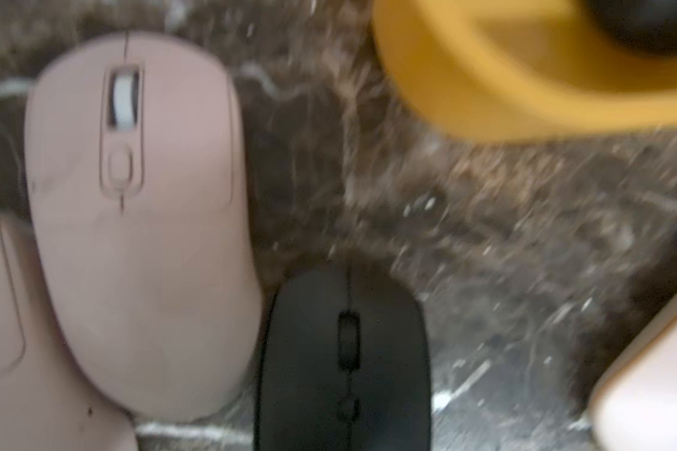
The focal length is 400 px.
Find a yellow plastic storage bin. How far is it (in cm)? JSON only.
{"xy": [497, 57], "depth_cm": 8.1}
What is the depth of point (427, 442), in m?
0.125
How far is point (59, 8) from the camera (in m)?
0.131
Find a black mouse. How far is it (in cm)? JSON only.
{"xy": [344, 370], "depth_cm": 12.5}
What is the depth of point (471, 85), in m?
0.088
